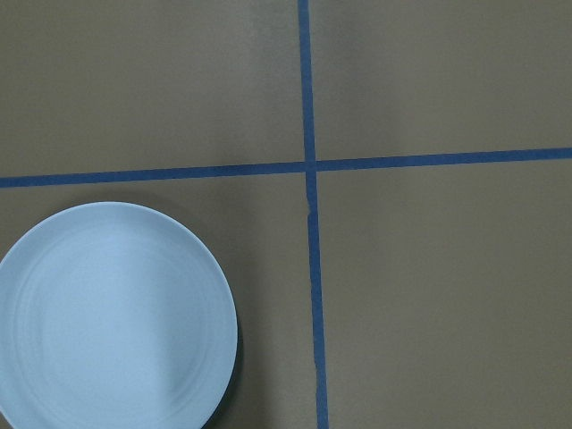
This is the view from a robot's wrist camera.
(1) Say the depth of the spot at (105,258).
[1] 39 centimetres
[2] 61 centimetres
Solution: 1
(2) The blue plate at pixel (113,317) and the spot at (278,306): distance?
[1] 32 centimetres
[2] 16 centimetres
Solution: 2
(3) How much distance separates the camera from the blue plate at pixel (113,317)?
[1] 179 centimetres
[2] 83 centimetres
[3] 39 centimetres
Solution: 3
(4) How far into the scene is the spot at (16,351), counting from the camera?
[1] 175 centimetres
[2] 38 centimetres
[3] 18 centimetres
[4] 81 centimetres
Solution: 2
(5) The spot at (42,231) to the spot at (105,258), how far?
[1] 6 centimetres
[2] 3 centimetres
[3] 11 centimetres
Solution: 1
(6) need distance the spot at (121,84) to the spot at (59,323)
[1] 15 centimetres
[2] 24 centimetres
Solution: 2
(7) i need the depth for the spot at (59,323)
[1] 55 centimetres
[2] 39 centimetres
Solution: 2
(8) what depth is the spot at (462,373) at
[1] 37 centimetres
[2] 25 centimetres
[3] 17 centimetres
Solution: 1
